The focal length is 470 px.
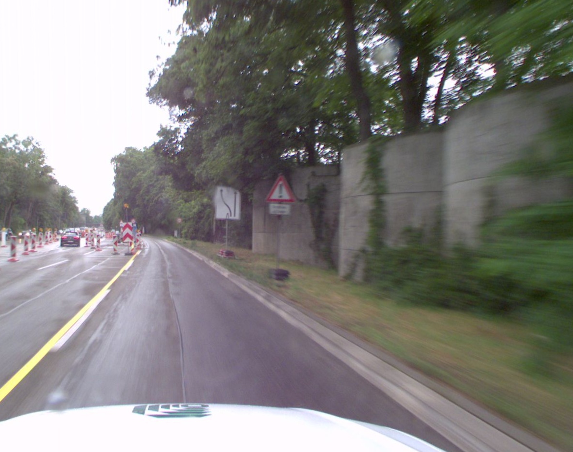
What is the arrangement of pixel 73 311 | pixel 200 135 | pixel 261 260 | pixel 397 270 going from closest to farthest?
1. pixel 73 311
2. pixel 397 270
3. pixel 261 260
4. pixel 200 135

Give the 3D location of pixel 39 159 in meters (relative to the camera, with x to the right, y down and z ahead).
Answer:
(-40.07, -10.82, 68.99)

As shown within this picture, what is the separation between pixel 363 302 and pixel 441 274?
54.7 inches

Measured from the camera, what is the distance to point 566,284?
5319 millimetres

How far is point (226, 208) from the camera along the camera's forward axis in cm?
2335

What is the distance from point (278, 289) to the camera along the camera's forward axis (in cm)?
1070

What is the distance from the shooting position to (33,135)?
233 ft

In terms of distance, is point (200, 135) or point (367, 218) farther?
point (200, 135)

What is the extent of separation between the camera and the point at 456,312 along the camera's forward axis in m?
8.47

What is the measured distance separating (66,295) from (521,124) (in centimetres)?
950

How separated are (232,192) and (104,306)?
15.2 metres

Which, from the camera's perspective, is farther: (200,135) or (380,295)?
(200,135)

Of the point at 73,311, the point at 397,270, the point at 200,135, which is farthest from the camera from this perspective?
the point at 200,135

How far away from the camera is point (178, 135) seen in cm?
4590

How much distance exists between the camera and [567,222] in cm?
590

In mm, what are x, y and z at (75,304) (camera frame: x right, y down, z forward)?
(-4260, 1598, 8749)

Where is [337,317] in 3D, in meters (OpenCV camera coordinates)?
(0.66, 1.33, 7.27)

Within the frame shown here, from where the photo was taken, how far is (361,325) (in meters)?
6.77

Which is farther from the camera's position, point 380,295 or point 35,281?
point 35,281

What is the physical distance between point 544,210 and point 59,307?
7790 mm

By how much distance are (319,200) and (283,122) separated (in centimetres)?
370

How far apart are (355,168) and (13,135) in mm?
73371

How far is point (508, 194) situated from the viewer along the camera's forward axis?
9389 millimetres
